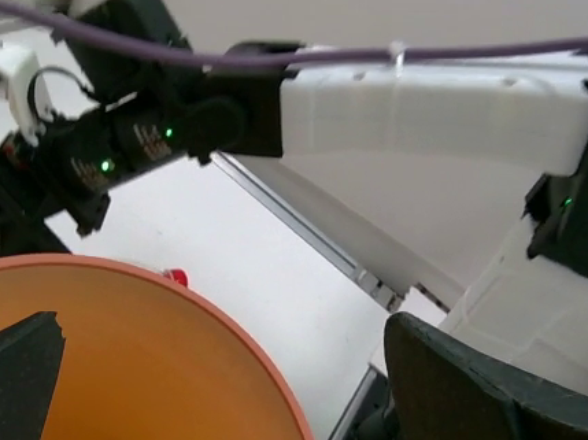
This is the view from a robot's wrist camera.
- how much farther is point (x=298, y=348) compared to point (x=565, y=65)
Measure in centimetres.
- Something like 31.6 centimetres.
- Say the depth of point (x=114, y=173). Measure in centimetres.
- Somewhere near 40.1 centimetres.
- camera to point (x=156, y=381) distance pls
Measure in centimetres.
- 34.4 centimetres or so.
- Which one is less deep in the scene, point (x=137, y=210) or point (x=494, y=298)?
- The nearer one is point (x=494, y=298).
